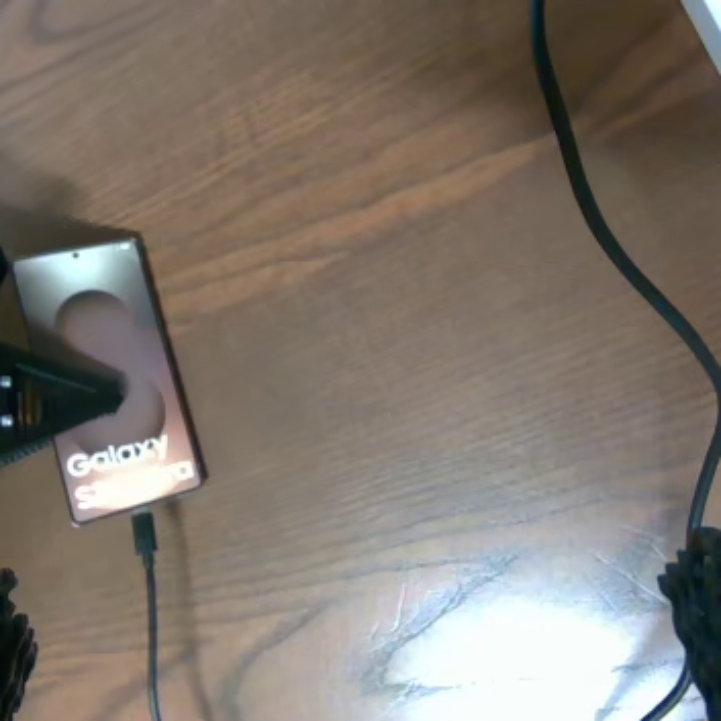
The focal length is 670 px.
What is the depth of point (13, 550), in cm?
45.3
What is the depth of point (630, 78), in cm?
32.4
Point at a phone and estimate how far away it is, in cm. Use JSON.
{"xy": [127, 456], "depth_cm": 40.3}
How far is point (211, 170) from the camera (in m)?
0.407
